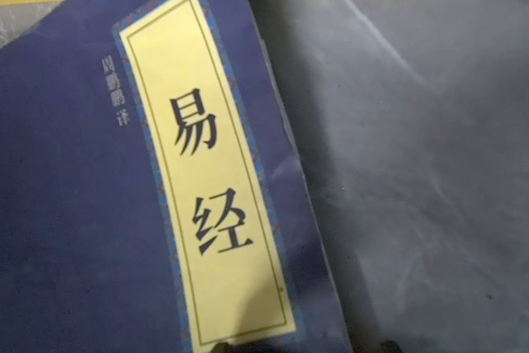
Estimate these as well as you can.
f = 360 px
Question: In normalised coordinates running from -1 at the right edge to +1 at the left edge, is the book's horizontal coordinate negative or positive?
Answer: positive

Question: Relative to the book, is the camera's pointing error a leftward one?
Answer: no

